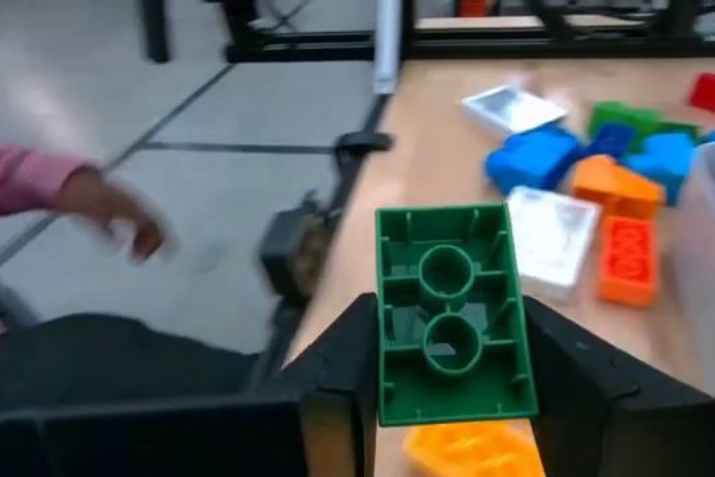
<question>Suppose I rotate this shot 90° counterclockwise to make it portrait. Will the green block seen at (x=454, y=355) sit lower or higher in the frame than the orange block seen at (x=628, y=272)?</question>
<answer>lower</answer>
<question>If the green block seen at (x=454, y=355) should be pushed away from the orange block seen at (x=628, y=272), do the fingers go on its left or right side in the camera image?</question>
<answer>right</answer>
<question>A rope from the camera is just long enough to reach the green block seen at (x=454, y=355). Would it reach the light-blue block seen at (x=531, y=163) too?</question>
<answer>no</answer>
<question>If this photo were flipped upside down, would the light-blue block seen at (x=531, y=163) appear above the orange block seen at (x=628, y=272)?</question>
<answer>no</answer>
